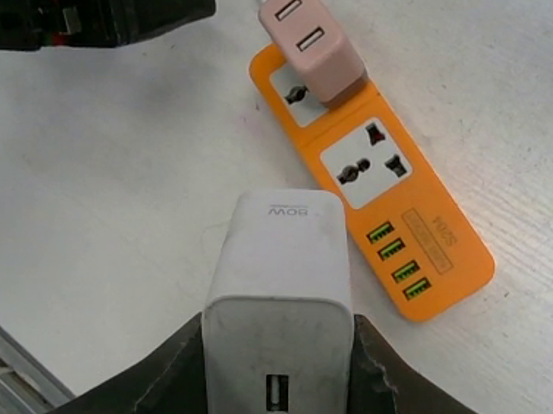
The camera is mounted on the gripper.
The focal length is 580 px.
Which is nearest the camera out of pixel 547,328 and pixel 37,91?
a: pixel 547,328
b: pixel 37,91
Answer:
a
Estimate how far from the lens pixel 138,290 is.
a: 17 cm
b: 68 cm
c: 138 cm
d: 34 cm
Answer:
d
From this vantage point, how far off is pixel 173,116?
a: 16 cm
b: 35 cm
Answer:
b
Can you tell how far pixel 265,154 is from the camera?
a: 20 cm
b: 33 cm
Answer:
b
From where the camera stands, is pixel 233,275 or pixel 410,16 closer?
a: pixel 410,16
b: pixel 233,275
Answer:
b
